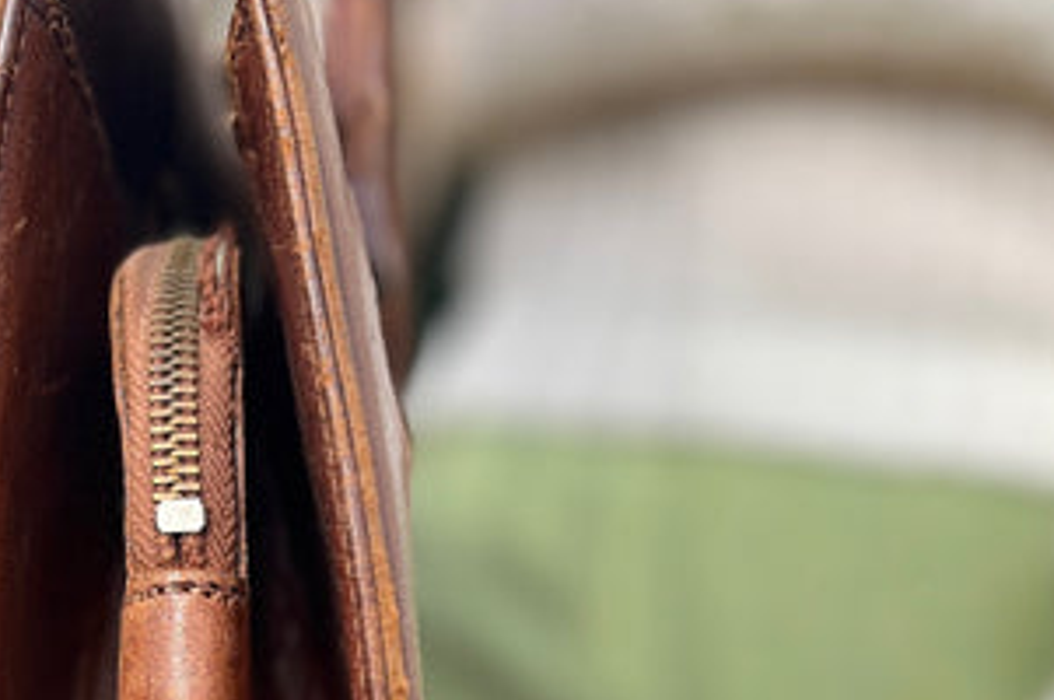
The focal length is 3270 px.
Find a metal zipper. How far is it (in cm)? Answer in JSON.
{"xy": [176, 393], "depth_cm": 40.6}
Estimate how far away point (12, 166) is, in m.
0.409
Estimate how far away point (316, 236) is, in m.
0.397
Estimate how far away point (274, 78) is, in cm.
39.6
